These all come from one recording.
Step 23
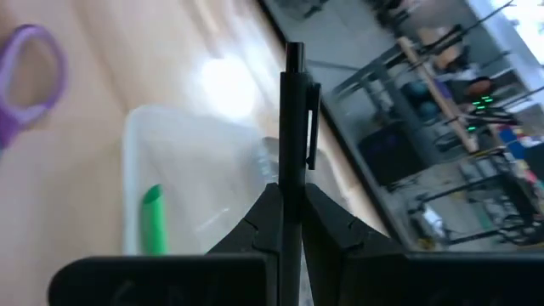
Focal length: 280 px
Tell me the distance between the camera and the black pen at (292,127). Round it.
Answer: 0.1 m
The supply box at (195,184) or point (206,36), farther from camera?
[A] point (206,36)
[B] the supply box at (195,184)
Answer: A
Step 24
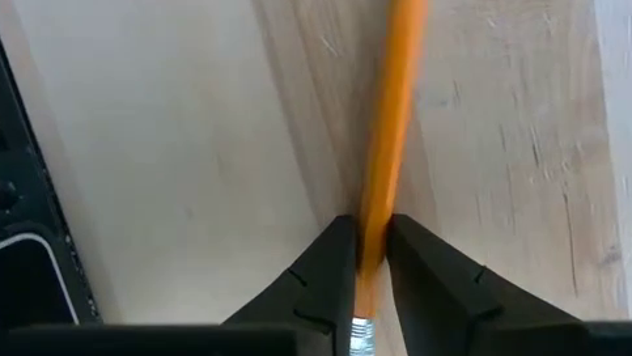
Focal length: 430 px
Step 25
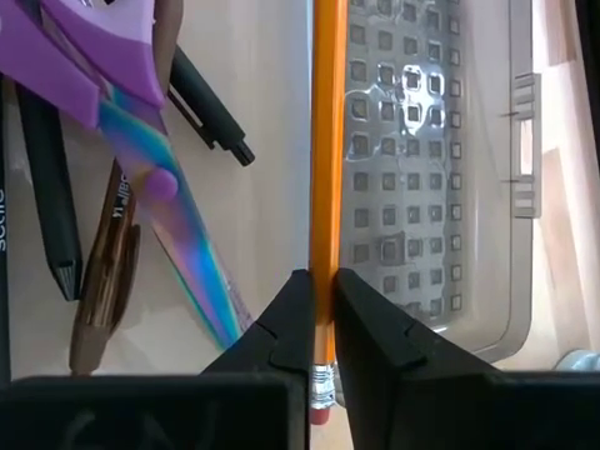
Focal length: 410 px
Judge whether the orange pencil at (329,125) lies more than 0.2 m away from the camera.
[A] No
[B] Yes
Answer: A
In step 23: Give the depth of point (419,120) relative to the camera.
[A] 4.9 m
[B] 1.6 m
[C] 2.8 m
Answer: C
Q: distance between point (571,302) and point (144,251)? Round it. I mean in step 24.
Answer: 0.1 m
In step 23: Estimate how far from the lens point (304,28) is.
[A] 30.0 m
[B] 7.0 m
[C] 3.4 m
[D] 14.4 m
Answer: C
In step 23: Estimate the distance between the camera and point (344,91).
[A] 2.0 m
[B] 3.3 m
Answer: B
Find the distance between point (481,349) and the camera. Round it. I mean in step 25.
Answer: 0.2 m
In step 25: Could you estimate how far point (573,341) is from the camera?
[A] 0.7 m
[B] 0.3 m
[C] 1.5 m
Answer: B
